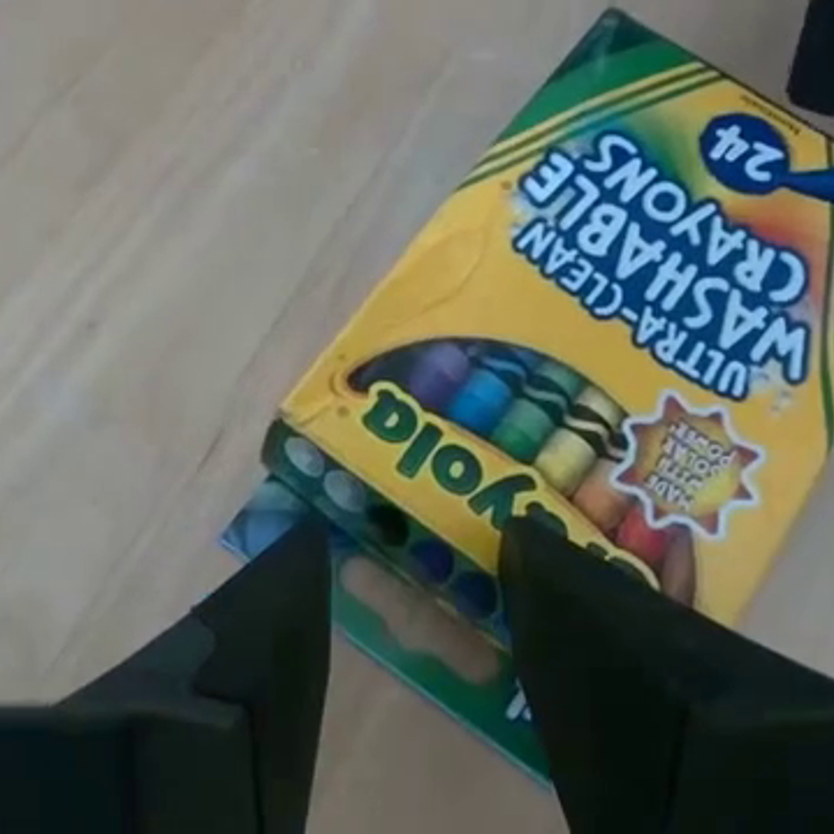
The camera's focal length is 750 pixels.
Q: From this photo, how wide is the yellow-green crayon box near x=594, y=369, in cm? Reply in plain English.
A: The yellow-green crayon box near x=594, y=369 measures 7.4 centimeters across.
